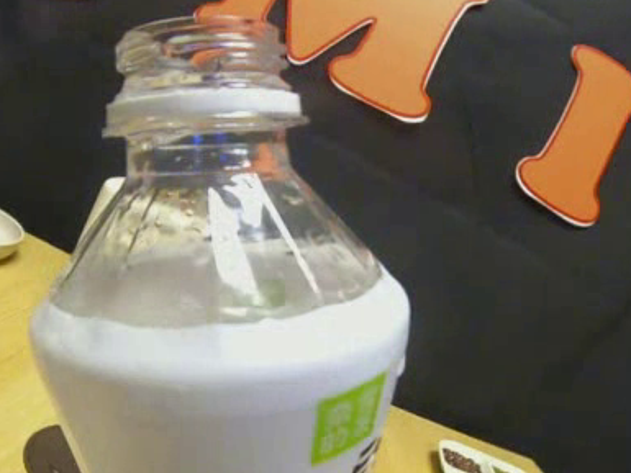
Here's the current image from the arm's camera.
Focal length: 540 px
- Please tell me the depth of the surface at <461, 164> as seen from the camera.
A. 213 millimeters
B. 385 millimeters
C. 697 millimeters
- C
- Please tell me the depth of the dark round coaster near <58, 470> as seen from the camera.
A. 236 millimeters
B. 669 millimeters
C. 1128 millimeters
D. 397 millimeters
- A
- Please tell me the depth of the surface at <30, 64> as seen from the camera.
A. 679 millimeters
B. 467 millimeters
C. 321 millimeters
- A
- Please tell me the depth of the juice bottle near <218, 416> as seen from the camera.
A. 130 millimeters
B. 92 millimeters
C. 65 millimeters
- C
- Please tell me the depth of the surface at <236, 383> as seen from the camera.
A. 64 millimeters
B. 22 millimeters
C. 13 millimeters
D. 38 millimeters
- A
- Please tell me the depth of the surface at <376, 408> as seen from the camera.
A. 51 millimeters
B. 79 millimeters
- B
